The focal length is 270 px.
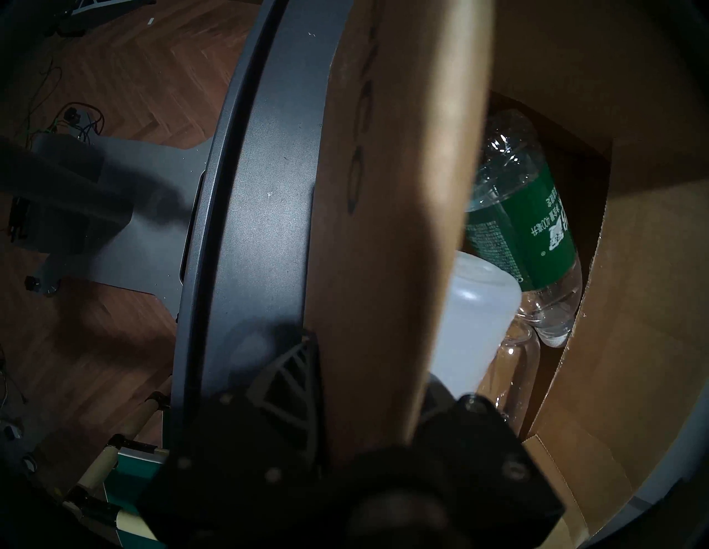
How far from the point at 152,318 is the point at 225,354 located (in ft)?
3.118

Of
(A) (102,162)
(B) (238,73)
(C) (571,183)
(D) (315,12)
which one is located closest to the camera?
(C) (571,183)

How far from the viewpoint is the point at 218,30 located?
0.995 meters

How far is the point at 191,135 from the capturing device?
1001 mm

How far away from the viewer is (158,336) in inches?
38.72

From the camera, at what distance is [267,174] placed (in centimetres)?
29.1

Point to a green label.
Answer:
(525, 226)

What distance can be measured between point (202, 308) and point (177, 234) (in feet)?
2.728

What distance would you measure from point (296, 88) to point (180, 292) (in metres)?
0.882

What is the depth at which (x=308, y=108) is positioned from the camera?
303 mm

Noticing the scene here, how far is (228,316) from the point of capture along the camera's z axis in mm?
284

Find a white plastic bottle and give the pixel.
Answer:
(475, 326)

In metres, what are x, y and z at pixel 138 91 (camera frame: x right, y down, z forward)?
(-0.903, -0.771, 0.933)

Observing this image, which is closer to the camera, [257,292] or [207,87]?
[257,292]

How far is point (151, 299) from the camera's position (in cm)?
97.5

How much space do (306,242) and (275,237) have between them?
0.114 ft

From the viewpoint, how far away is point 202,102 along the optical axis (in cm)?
100.4

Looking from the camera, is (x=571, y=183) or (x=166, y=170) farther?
(x=166, y=170)

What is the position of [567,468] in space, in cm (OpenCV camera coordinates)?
(15.4, 14.0, 15.0)
